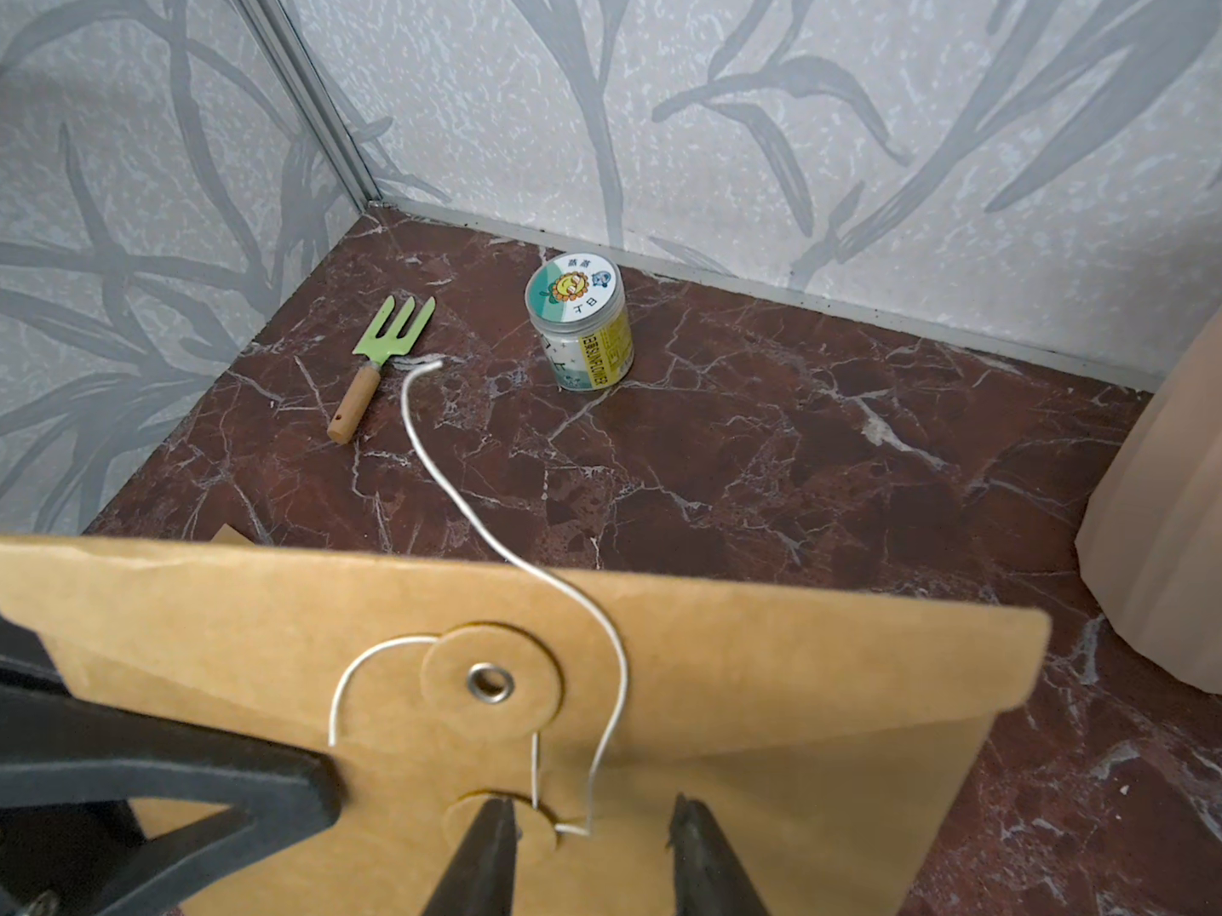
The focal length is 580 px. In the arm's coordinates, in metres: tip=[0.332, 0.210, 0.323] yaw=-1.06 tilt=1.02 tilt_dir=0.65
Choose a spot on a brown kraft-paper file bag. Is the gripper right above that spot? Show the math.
Brown kraft-paper file bag: pixel (814, 707)
Spot straight below the gripper: (616, 830)
Offset right in the picture ≈ 0.037 m
Offset up in the picture ≈ 0.016 m
Picture right, in the arm's axes = (cos(yaw), sin(yaw)) = (cos(-1.06), sin(-1.06)) = (0.489, -0.872)
Picture up, in the arm's axes = (-sin(yaw), cos(yaw)) = (0.872, 0.489)
Move = offset right × picture right + offset up × picture up = 0.037 × (0.489, -0.872) + 0.016 × (0.872, 0.489) = (0.032, -0.024) m
Target = tip + move = (0.332, 0.210) + (0.032, -0.024) = (0.364, 0.186) m
Distance to move = √(0.032² + (-0.024)²) = 0.040 m
Lined up (within 0.02 m)? 0.040 ≥ 0.02, so no
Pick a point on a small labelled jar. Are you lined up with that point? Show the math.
Small labelled jar: pixel (576, 288)
Spot straight below the gripper: (616, 830)
Offset right in the picture ≈ -0.063 m
Offset up in the picture ≈ 0.384 m
Picture right, in the arm's axes = (cos(yaw), sin(yaw)) = (cos(-1.06), sin(-1.06)) = (0.489, -0.872)
Picture up, in the arm's axes = (-sin(yaw), cos(yaw)) = (0.872, 0.489)
Move = offset right × picture right + offset up × picture up = -0.063 × (0.489, -0.872) + 0.384 × (0.872, 0.489) = (0.304, 0.243) m
Target = tip + move = (0.332, 0.210) + (0.304, 0.243) = (0.636, 0.453) m
Distance to move = √(0.304² + 0.243²) = 0.389 m
Lined up (within 0.02 m)? 0.389 ≥ 0.02, so no
